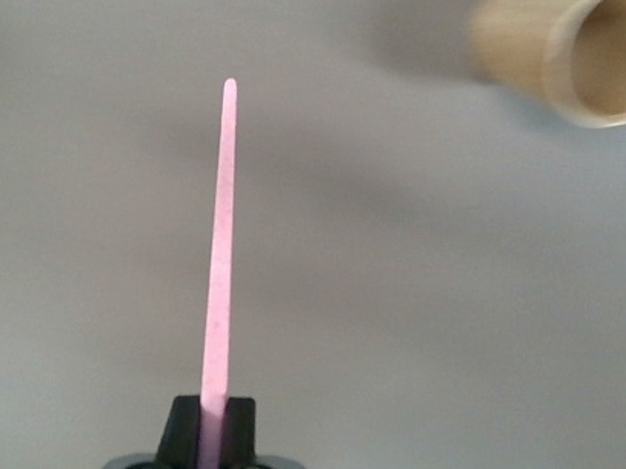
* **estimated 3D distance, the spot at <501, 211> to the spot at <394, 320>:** 13.8 centimetres.
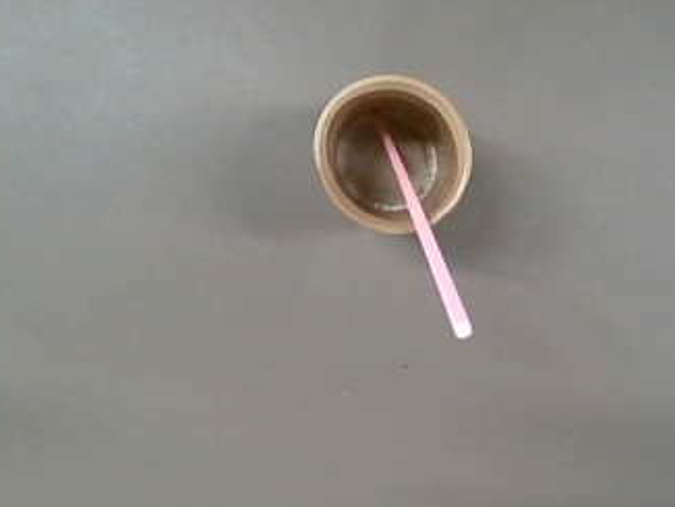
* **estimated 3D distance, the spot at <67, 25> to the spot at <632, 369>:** 44.8 centimetres.
